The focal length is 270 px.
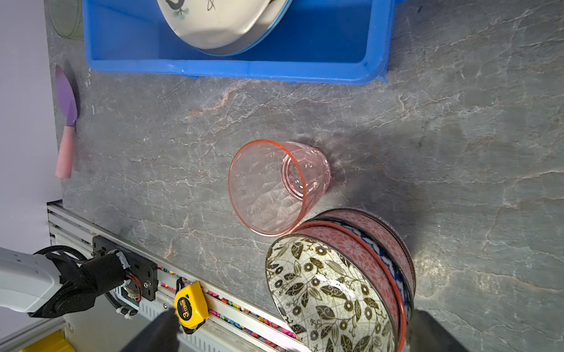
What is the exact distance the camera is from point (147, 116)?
459mm

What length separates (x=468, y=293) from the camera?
252 millimetres

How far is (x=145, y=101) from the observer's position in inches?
17.96

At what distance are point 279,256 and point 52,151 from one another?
2.299 feet

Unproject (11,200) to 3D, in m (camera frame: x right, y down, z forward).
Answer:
(-0.608, 0.051, 0.636)

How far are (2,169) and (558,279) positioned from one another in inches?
36.41

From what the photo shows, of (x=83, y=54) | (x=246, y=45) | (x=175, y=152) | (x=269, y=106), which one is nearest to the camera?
(x=246, y=45)

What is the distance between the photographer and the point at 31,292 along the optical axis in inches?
15.48

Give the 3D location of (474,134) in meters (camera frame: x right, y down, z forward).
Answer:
(0.170, -0.034, 0.231)

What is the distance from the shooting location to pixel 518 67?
210mm

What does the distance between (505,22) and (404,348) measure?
0.306m

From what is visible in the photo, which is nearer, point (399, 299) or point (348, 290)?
point (399, 299)

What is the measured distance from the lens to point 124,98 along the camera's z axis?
484 mm

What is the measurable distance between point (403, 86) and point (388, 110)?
2.4 cm

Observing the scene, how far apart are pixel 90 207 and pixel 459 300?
2.237 feet

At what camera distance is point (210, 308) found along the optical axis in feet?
1.488

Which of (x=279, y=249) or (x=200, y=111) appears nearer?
(x=279, y=249)

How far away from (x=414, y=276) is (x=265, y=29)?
0.828 feet

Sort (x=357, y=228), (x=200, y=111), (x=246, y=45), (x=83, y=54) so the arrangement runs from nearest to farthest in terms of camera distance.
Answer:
1. (x=357, y=228)
2. (x=246, y=45)
3. (x=200, y=111)
4. (x=83, y=54)

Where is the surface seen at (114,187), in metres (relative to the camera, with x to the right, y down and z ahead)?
(-0.326, 0.020, 0.543)

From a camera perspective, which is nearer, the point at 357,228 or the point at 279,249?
the point at 357,228

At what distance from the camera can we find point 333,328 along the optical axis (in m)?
0.247

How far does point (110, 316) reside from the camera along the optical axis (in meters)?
0.623
